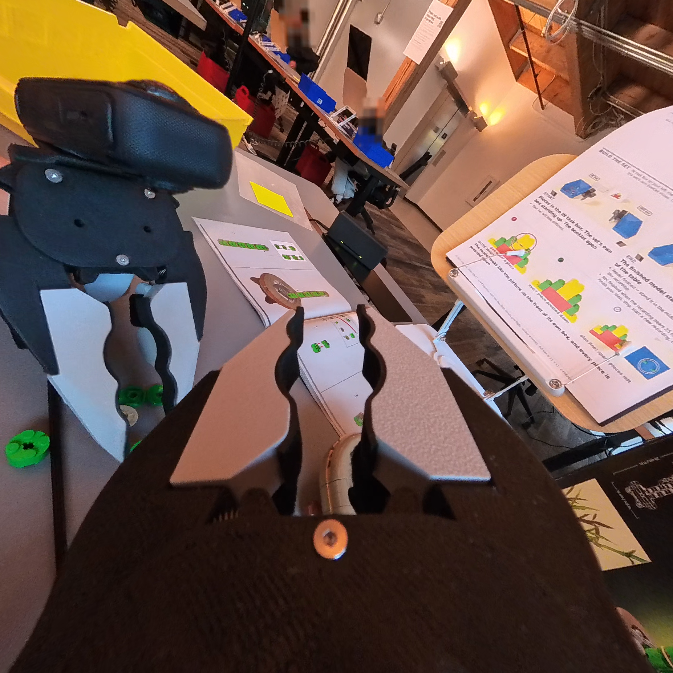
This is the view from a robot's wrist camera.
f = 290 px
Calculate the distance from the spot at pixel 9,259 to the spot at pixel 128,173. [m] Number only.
0.068

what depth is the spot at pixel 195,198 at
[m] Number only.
0.420

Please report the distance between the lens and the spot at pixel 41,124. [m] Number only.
0.116

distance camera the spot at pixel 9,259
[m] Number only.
0.126

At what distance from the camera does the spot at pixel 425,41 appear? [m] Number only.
2.772

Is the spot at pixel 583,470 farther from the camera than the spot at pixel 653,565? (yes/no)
Yes

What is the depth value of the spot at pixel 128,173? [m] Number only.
0.155

